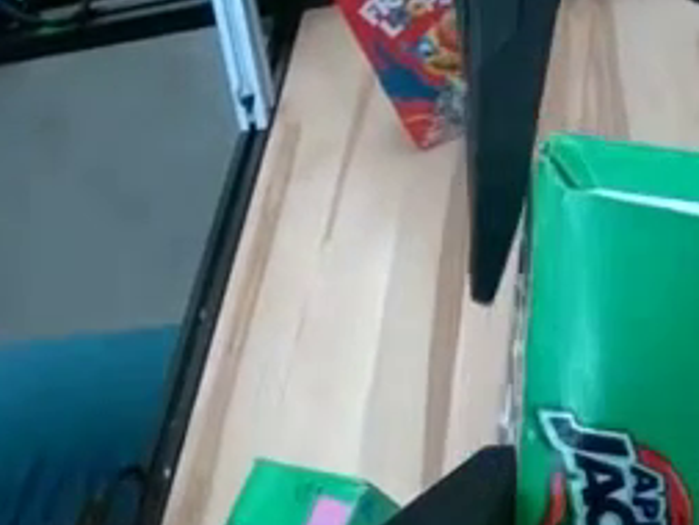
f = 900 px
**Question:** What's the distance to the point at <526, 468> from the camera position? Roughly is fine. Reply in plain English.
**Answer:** The point at <526, 468> has a depth from the camera of 9 centimetres.

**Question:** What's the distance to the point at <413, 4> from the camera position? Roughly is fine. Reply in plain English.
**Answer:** The point at <413, 4> has a depth from the camera of 47 centimetres.

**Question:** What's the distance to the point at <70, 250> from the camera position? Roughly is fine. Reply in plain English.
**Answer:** The point at <70, 250> has a depth from the camera of 203 centimetres.

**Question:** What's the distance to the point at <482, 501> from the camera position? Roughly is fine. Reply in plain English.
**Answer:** The point at <482, 501> has a depth from the camera of 9 centimetres.

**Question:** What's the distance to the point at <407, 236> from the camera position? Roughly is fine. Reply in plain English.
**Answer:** The point at <407, 236> has a depth from the camera of 51 centimetres.

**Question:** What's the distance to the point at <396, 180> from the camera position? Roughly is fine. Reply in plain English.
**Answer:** The point at <396, 180> has a depth from the camera of 54 centimetres.

